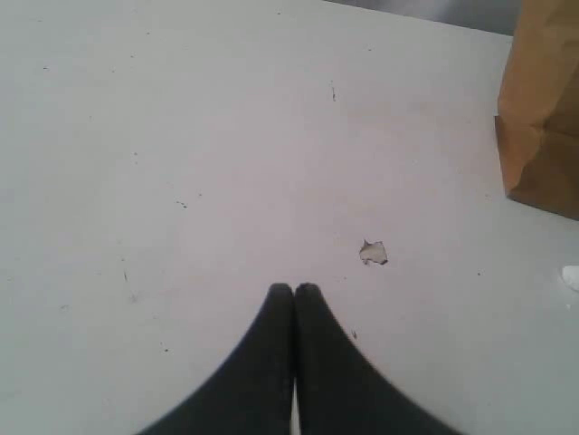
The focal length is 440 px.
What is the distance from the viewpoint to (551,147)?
0.360 meters

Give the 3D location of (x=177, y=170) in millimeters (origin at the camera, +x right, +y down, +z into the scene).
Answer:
(-85, -20, 344)

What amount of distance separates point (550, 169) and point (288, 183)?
21.6cm

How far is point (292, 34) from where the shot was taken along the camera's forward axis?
0.559 m

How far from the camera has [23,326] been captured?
23.9 cm

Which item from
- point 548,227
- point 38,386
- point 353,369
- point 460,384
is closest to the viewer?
point 353,369

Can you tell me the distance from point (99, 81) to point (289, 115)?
17.9 cm

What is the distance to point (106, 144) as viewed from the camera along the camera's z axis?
0.352 meters

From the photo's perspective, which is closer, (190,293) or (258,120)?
(190,293)

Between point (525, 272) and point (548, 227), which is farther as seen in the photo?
point (548, 227)

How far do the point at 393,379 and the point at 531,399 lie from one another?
82mm

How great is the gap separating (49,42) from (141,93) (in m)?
0.125

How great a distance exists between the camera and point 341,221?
33.5 cm

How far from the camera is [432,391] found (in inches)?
9.84

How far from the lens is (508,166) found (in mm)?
405

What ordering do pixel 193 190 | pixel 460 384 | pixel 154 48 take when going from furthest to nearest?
pixel 154 48 → pixel 193 190 → pixel 460 384

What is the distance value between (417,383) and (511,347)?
74 millimetres

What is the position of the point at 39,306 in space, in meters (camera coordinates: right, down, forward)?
(-0.137, 0.060, 0.248)

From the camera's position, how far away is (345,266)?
0.304 meters

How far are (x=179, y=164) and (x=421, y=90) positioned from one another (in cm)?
30.1

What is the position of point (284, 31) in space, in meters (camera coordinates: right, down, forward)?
(-0.005, -0.208, 0.562)

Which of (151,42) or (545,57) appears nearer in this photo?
(545,57)

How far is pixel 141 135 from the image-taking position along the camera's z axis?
0.367 meters
